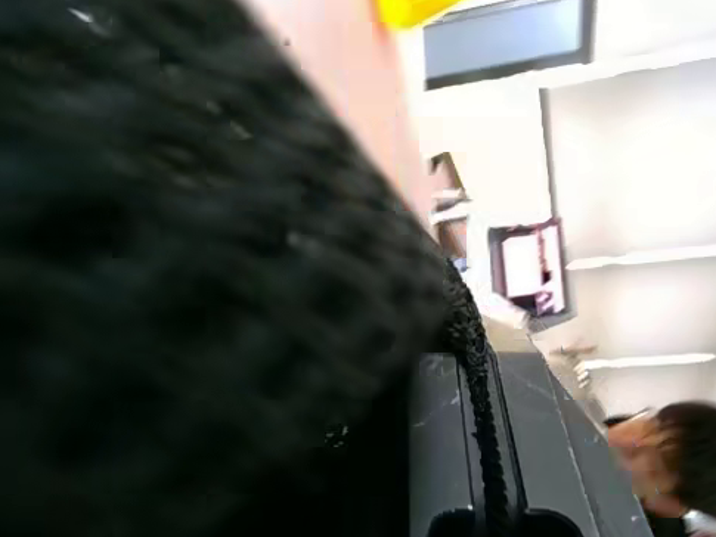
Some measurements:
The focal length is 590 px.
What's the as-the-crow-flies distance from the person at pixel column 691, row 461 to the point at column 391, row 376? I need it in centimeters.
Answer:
About 102.6 cm.
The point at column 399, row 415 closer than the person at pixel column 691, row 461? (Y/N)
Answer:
Y
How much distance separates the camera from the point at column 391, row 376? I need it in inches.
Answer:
That's 2.9 in.
